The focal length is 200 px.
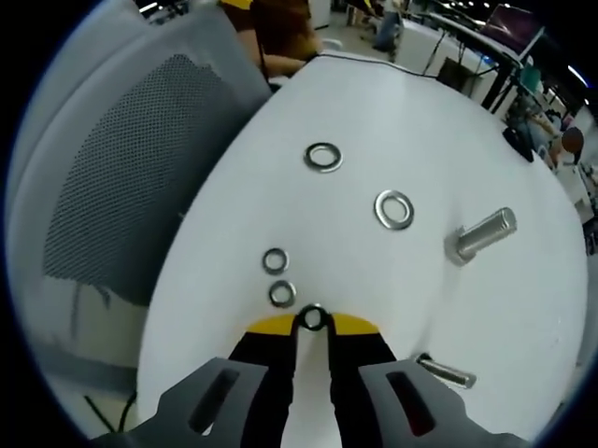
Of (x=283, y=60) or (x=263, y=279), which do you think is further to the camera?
(x=283, y=60)

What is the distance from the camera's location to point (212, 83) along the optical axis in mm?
156

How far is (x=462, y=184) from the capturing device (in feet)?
0.533

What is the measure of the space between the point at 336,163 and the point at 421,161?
0.308ft

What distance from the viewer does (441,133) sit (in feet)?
0.632

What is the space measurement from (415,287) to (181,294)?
7.07 inches

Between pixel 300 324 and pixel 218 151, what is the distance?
19.9 cm

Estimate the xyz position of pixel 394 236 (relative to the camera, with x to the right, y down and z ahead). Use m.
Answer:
(0.069, 0.006, 0.143)

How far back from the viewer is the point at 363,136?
0.184 meters

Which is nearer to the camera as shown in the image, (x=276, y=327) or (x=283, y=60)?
(x=276, y=327)

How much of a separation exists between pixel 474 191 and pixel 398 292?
15.3cm

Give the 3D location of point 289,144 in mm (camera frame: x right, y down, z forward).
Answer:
(-16, -82, 181)

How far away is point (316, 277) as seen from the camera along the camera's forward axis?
0.438ft

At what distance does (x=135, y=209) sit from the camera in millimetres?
131

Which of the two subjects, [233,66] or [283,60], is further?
[283,60]

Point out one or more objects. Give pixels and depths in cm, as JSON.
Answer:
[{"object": "small washer", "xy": [313, 318], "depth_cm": 12.3}]

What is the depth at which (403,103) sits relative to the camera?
21.5cm

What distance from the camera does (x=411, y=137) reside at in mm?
186
